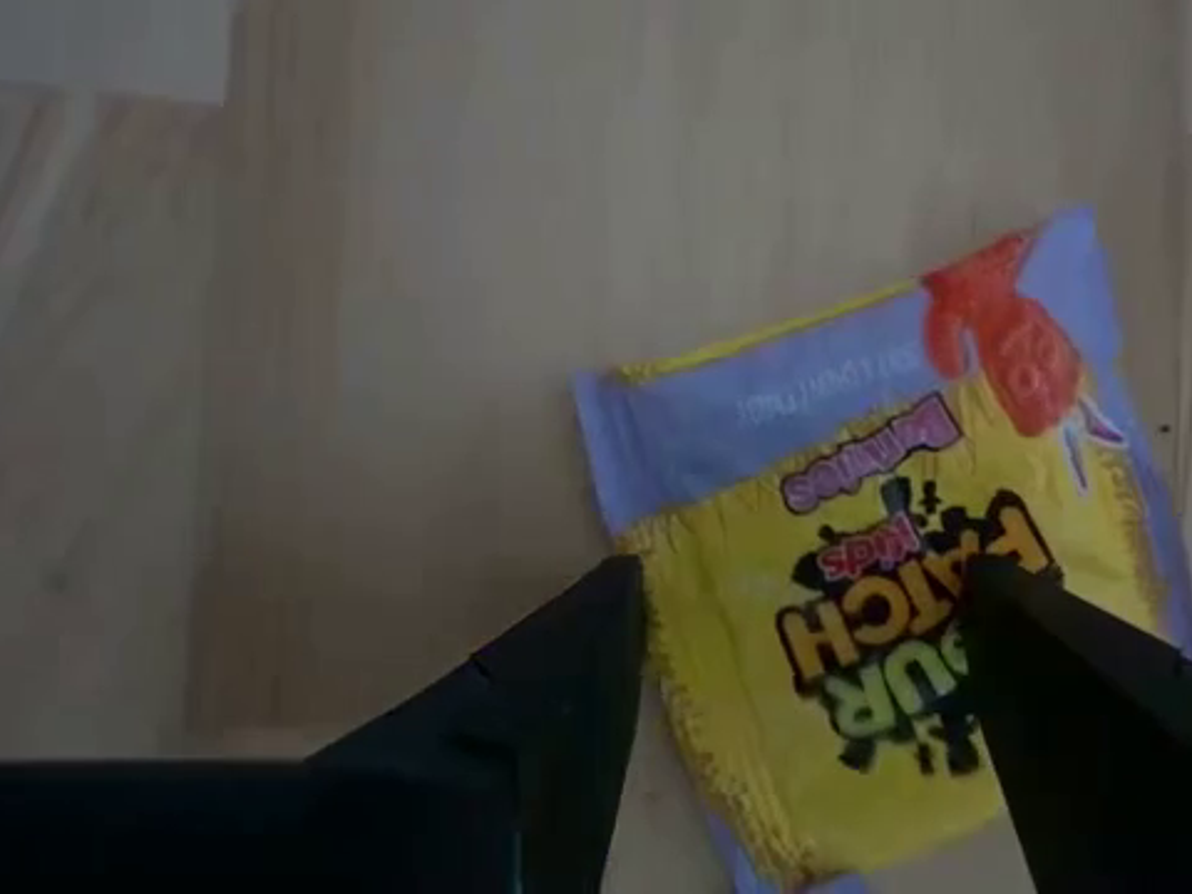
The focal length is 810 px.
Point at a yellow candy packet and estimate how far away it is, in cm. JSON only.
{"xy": [902, 609], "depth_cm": 10.7}
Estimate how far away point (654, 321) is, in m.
0.109
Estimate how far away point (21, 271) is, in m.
0.097
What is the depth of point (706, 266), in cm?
11.1
